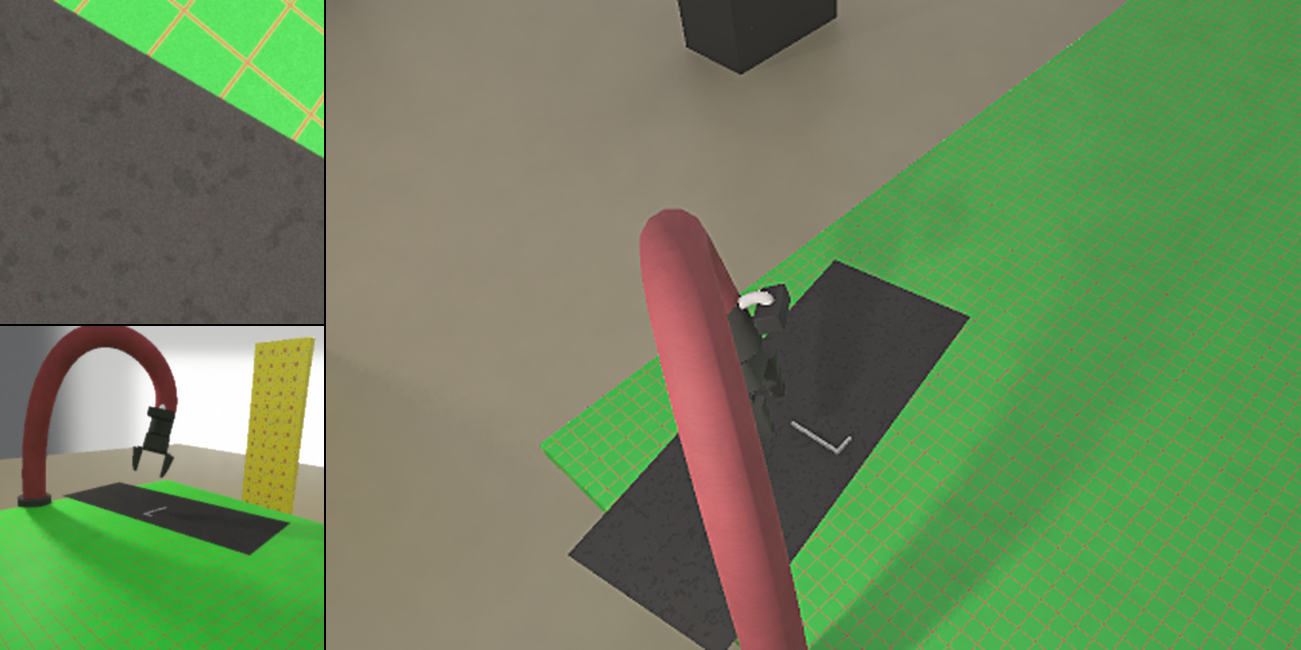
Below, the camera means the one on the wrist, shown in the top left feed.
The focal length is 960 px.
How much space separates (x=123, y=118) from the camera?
255 mm

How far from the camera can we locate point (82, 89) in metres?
0.253

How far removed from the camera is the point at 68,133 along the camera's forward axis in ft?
0.820

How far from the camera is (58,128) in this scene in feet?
0.818
